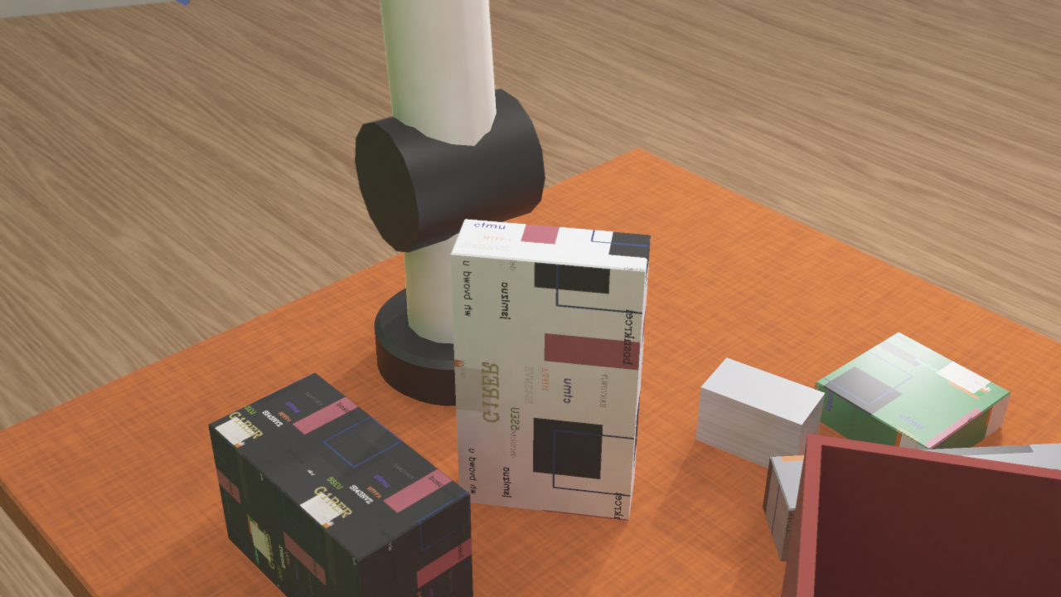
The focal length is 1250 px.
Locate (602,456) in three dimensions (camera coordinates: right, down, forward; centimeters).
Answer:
(3.8, 8.4, 66.9)

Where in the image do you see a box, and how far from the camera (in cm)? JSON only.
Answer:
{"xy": [338, 500], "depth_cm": 58.7}

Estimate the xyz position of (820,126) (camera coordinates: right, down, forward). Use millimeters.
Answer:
(721, -428, 3112)

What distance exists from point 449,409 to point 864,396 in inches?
9.86

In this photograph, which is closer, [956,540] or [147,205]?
[956,540]

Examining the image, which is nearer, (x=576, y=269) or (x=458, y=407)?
(x=576, y=269)

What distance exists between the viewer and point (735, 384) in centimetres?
73.1

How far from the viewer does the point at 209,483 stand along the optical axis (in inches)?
28.19

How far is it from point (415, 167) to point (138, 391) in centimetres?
24.7

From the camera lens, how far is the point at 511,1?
3.83 m

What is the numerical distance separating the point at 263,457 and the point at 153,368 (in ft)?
0.74

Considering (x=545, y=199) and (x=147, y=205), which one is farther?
(x=147, y=205)

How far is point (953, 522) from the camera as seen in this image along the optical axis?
570 millimetres

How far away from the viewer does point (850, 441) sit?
0.56 meters

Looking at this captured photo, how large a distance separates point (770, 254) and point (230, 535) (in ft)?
1.48

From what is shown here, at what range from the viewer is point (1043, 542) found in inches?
22.24

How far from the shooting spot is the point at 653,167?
1039mm

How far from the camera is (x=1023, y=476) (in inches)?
21.56
